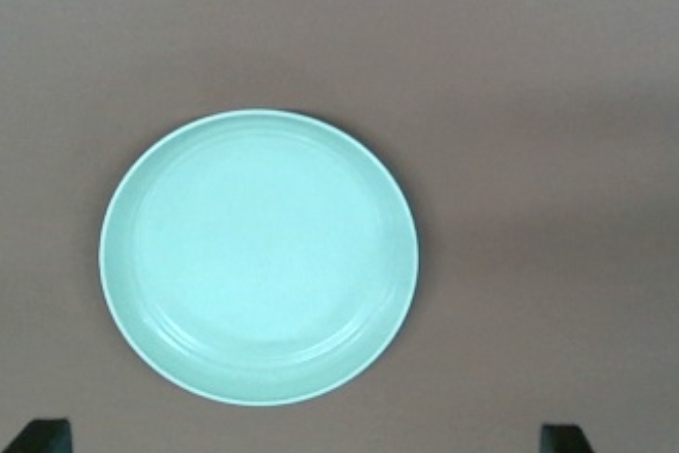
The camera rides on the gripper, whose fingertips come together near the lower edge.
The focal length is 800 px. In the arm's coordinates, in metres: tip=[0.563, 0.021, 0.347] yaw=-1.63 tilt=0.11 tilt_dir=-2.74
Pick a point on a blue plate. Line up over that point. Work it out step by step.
Blue plate: pixel (263, 257)
Where the gripper would land: (317, 136)
Offset right in the picture ≈ -0.037 m
Offset up in the picture ≈ -0.082 m
Picture right, in the arm's axes = (cos(yaw), sin(yaw)) = (cos(-1.63), sin(-1.63)) = (-0.059, -0.998)
Picture up, in the arm's axes = (-sin(yaw), cos(yaw)) = (0.998, -0.059)
Move = offset right × picture right + offset up × picture up = -0.037 × (-0.059, -0.998) + (-0.082) × (0.998, -0.059) = (-0.080, 0.042) m
Goal = tip + move = (0.563, 0.021) + (-0.080, 0.042) = (0.483, 0.063) m
Distance to move = √((-0.080)² + 0.042²) = 0.090 m
Lined up to begin with (within 0.02 m)? 0.090 ≥ 0.02, so no
